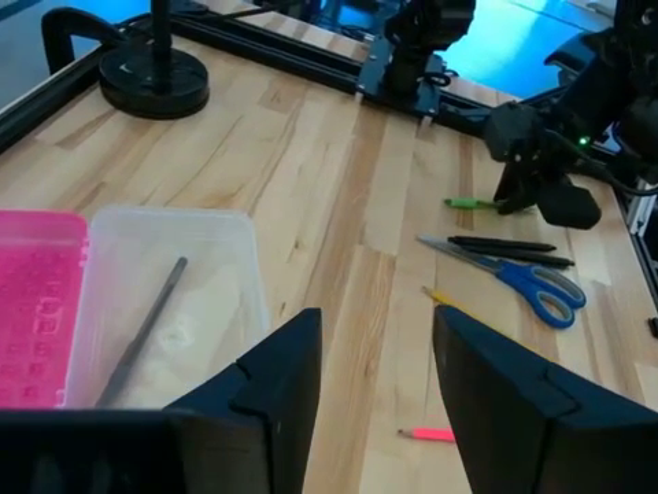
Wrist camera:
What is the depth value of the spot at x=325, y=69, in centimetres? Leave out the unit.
67.3
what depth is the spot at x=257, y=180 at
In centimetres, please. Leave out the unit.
49.7
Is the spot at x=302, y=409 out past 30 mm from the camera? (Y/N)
Y.
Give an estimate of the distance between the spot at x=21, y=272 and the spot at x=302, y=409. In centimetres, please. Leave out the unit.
36.5
